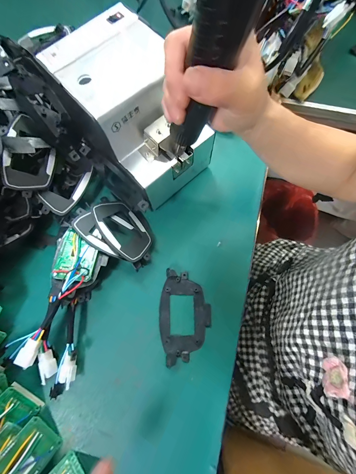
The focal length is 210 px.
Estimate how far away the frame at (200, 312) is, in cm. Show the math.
Edge pixels: (169, 268), (169, 368)
True size ~ 13.8 cm
Size in the image = 368 - 268 = 100 px
Distance from the camera = focal length * true size / size in the image = 210 * 13.8 / 100 = 29.0 cm
